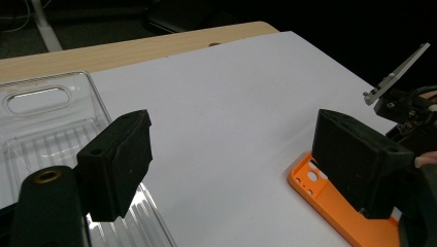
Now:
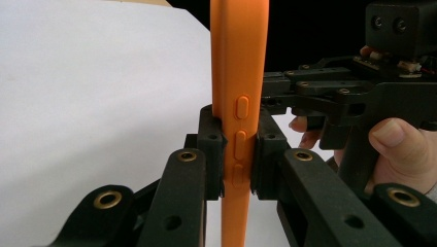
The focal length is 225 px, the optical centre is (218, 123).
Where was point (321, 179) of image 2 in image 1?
on the gripper
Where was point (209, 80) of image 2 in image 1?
[327, 97]
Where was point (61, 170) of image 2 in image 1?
[243, 177]
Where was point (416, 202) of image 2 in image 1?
on the gripper
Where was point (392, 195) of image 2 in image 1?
on the gripper
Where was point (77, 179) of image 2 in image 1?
[254, 184]
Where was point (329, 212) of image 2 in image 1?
on the gripper
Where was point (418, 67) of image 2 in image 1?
out of view
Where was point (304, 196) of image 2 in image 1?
on the gripper
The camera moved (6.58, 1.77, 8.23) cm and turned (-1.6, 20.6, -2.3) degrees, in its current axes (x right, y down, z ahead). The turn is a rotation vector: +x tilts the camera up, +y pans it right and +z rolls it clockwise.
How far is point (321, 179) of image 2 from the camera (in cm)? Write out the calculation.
Same point in image 1: it moves with the camera, so can't triangulate
Estimated depth ≈ 6.3 cm
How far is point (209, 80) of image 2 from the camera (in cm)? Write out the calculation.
Same point in image 1: (327, 97)
Lens distortion: small
Corrected for the turn = (327, 97) rotated by (1.6, -20.6, 2.3) degrees = (240, 96)
Parallax in x = 240 − 209 = 31 px
Pixels from centre = 240 − 218 = 22 px
Depth = (focal length × move right − pixels from centre × move ahead) ÷ parallax = (225 × 6.58 − 22 × 8.23) ÷ 31 = (1480.5 − 181.06) ÷ 31 = 1299.44 ÷ 31 = 41.9 cm
